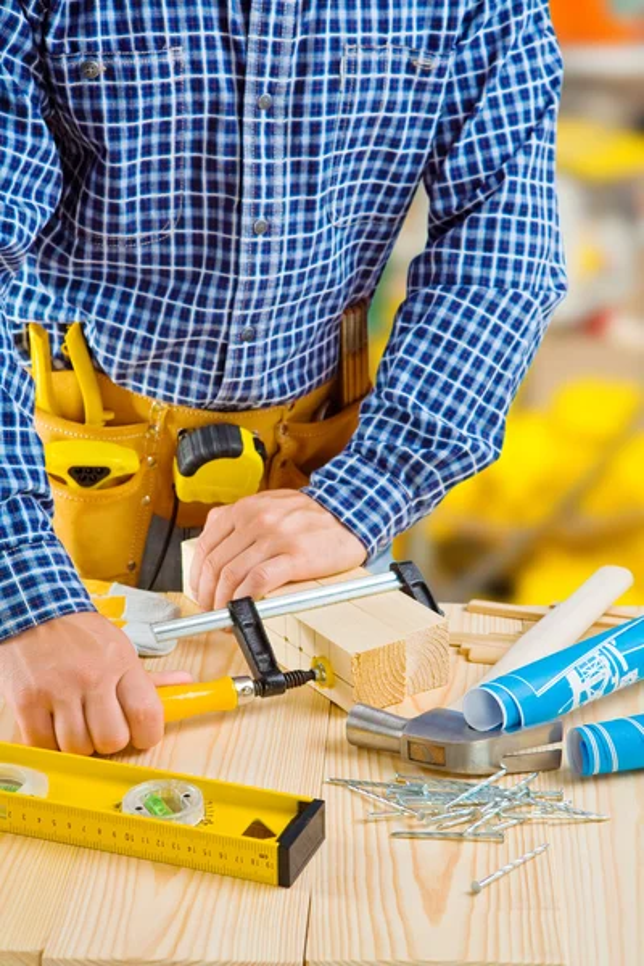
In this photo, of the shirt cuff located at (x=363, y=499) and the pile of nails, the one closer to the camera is the pile of nails.
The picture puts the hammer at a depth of 149 cm.
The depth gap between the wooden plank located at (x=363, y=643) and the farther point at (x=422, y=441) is 29 cm.
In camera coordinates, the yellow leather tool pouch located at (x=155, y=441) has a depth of 192 cm.
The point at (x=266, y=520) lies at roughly 175 cm from the camera.
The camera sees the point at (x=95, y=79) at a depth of 172 cm.
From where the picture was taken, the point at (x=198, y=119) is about 177 cm away.
